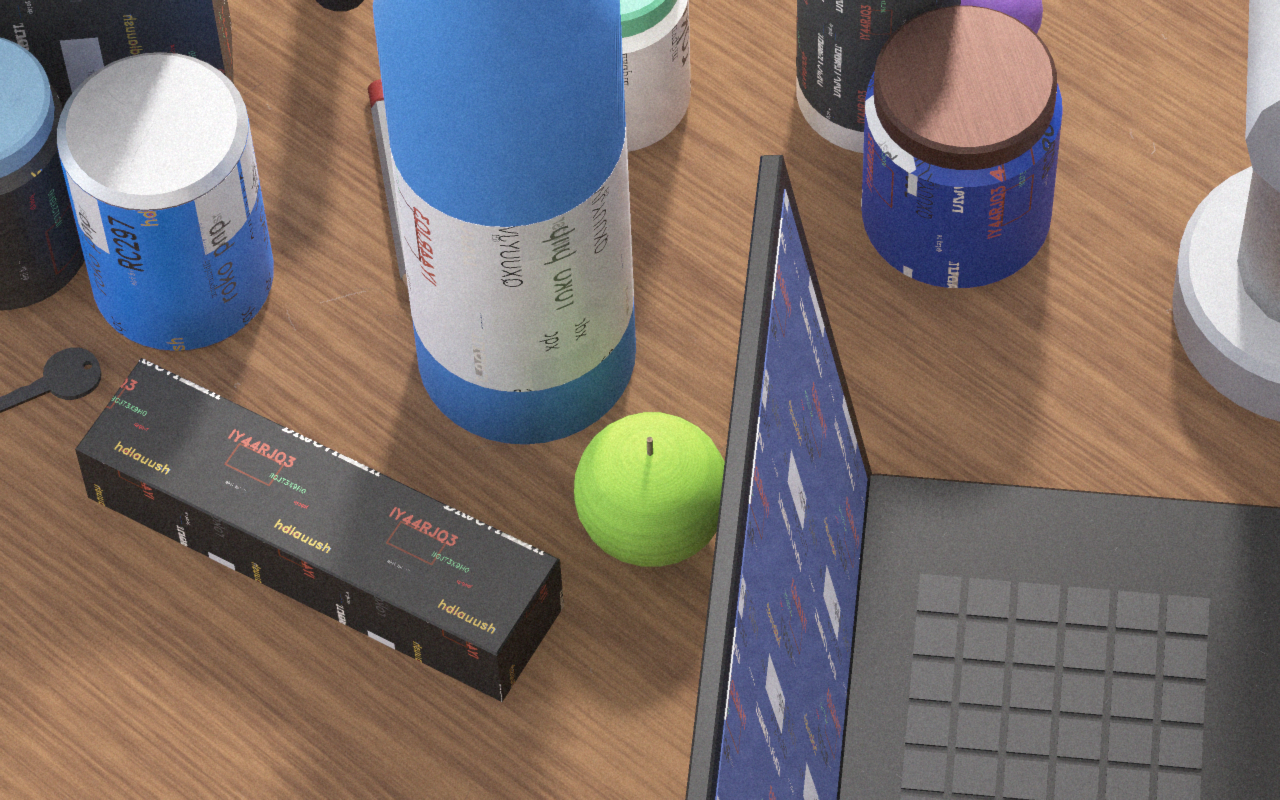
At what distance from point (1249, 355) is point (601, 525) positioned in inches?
10.36

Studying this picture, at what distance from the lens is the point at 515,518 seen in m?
1.675

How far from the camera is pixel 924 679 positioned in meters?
1.619

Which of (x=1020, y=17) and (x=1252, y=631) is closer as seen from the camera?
(x=1252, y=631)

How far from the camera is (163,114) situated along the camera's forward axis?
1645 millimetres

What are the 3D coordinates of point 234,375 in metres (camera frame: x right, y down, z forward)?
(-0.163, -0.010, 1.713)

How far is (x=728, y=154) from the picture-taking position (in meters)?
1.763

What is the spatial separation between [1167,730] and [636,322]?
0.279 metres

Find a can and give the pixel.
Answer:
(167,200)

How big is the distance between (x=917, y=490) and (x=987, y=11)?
0.625ft

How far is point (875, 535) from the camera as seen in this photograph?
5.424 feet

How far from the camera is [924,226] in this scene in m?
1.687

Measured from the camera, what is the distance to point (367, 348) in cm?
171.8

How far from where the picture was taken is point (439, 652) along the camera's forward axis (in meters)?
1.625

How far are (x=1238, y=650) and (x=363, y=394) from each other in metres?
0.362

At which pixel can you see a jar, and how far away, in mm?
(961,147), 1643 mm

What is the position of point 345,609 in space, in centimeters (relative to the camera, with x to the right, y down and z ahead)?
(-11.3, 8.0, 163.9)

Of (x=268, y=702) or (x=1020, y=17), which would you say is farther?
(x=1020, y=17)
